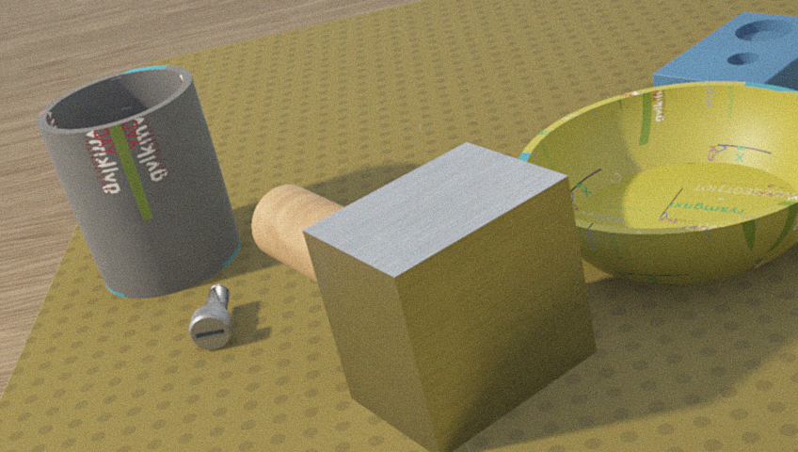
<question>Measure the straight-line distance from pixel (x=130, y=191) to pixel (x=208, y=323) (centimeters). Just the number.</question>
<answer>7.9</answer>
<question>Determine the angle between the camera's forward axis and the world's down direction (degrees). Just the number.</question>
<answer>62</answer>
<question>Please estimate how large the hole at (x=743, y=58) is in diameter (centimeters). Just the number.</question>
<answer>1.6</answer>
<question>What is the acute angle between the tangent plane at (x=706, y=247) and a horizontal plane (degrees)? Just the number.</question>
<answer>72</answer>
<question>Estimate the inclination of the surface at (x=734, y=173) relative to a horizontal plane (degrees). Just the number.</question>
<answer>0</answer>
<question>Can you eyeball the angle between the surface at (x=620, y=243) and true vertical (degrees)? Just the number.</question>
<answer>12</answer>
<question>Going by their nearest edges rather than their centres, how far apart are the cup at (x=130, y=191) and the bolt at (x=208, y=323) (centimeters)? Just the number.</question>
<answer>3.2</answer>
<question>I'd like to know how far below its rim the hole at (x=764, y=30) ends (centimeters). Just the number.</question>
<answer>0.6</answer>
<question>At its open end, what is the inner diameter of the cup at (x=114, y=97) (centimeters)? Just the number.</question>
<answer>6.8</answer>
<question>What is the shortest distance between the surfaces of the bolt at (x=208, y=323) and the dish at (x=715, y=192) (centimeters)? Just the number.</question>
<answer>13.9</answer>
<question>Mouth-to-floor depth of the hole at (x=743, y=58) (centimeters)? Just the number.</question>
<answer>0.6</answer>
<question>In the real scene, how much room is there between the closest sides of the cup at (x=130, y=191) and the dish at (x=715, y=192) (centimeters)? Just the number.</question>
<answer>15.1</answer>
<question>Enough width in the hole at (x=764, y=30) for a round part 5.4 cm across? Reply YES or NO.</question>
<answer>NO.</answer>
